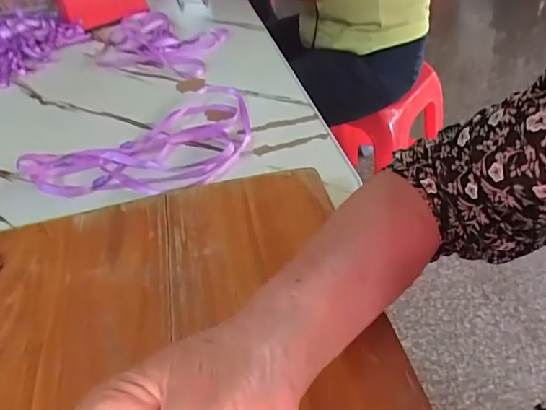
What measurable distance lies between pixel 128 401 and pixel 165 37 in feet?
2.53

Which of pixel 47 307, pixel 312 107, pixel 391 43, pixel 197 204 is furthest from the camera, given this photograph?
pixel 391 43

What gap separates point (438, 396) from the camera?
1.03 m

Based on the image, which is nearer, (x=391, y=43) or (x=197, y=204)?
(x=197, y=204)

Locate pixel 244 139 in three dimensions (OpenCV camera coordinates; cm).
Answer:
(-3.4, -8.0, 58.6)

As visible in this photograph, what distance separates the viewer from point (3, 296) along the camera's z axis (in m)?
0.38

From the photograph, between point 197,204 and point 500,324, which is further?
point 500,324

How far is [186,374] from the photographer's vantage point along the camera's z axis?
0.17m

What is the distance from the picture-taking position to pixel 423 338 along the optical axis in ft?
3.78

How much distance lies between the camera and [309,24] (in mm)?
1160

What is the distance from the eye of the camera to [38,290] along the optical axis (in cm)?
37.7

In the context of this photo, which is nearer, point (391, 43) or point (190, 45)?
point (190, 45)

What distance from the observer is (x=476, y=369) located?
1.07 m

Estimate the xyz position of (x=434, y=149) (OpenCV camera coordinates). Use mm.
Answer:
(113, -39, 327)

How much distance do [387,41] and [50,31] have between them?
0.67m

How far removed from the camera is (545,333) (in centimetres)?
110.8

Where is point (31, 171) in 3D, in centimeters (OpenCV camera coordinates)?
(-27.7, -3.9, 56.4)

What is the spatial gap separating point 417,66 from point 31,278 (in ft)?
2.98

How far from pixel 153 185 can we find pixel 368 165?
4.391ft

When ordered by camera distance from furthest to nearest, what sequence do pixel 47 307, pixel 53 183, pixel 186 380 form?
1. pixel 53 183
2. pixel 47 307
3. pixel 186 380

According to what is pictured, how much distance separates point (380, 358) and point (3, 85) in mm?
744

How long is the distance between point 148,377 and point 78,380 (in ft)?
0.53

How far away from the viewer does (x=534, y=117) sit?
261 millimetres
